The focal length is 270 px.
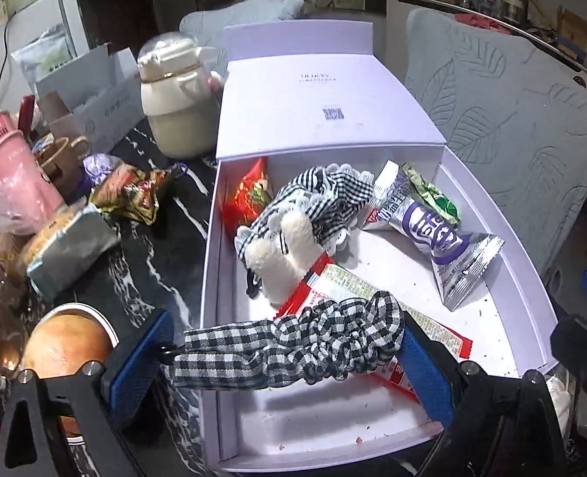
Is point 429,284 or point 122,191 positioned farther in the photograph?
point 122,191

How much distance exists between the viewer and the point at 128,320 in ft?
0.608

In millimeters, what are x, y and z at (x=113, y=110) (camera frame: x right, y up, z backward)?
(-315, 226, -355)

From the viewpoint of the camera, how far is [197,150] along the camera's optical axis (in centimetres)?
31.5

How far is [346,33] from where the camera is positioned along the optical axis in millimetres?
309

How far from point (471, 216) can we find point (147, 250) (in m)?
0.306

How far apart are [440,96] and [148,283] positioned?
20.06 inches

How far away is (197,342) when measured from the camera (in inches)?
3.39

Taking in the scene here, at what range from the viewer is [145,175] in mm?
262

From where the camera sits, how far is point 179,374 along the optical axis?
0.078m

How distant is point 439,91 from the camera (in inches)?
14.48

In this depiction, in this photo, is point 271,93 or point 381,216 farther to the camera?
point 271,93

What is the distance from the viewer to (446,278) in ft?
0.575

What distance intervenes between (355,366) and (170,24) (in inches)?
147.02

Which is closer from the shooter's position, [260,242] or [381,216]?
[260,242]

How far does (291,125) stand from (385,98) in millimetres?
123

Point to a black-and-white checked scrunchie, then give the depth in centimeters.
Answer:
(293, 347), 9.1 centimeters

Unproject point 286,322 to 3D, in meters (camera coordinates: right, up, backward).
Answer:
(-0.002, -0.032, -0.098)

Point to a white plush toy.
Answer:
(302,223)

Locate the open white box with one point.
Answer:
[521, 281]
